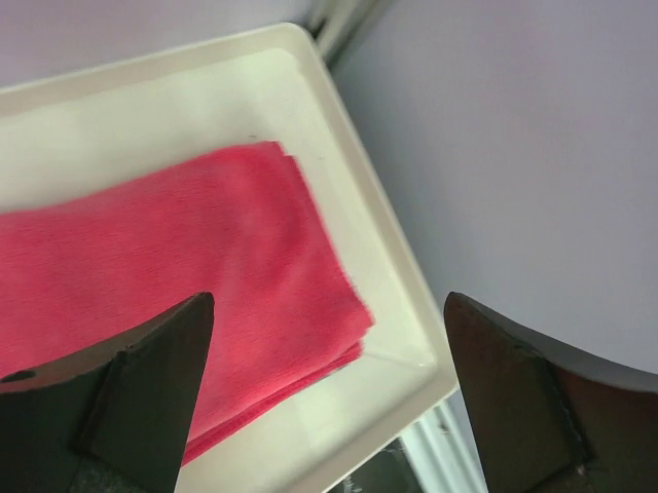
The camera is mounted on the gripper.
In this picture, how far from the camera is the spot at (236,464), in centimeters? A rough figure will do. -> 24 cm.
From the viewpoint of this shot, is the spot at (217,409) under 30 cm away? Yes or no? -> Yes.
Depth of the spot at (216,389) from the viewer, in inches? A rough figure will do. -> 9 in.
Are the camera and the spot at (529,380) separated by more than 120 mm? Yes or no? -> No.
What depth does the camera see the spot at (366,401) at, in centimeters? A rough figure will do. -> 28 cm.
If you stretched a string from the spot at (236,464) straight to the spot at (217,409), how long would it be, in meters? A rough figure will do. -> 0.05 m.
